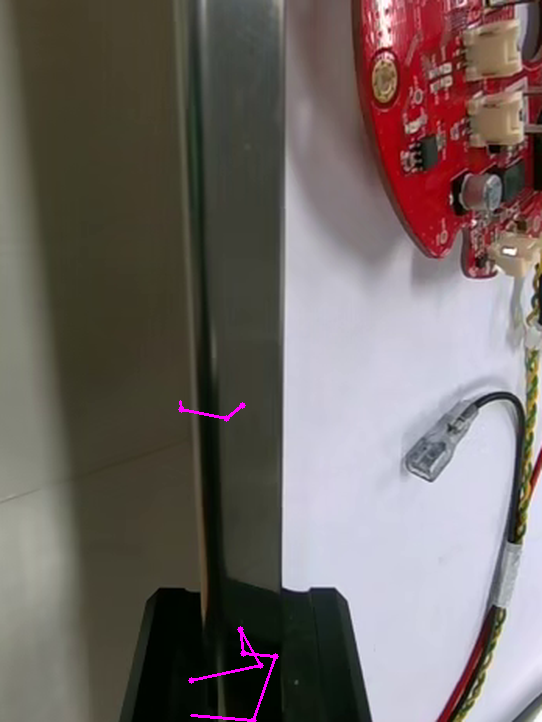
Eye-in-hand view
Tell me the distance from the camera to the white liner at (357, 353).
Approximately 14.0 cm.

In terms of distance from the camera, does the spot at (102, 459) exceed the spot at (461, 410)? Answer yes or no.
no

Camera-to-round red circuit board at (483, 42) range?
10.7 cm, roughly.

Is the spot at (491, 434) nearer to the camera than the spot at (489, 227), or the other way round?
The spot at (489, 227) is nearer.

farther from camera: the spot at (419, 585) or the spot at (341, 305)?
The more distant is the spot at (419, 585).

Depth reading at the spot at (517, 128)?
The depth is 11.5 cm.

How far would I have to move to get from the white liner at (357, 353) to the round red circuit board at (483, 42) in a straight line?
Roughly 6.7 cm in a straight line.

